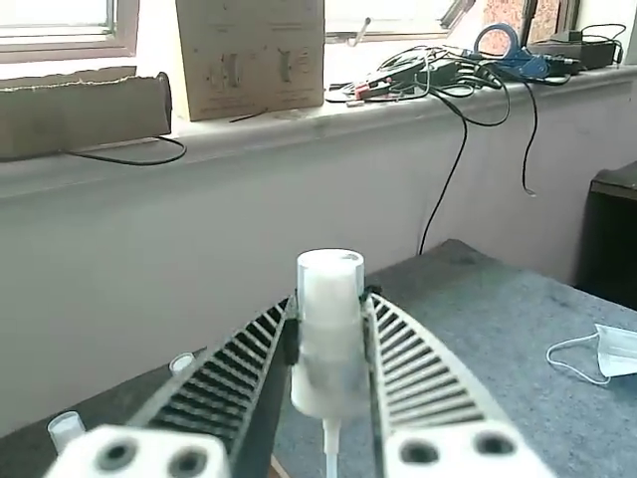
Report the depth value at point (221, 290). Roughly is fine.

Roughly 55 centimeters from the viewpoint.

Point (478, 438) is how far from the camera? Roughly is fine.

I'd estimate 8 centimeters.

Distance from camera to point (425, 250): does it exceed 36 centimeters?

yes

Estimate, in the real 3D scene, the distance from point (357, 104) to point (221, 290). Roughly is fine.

roughly 30 centimeters

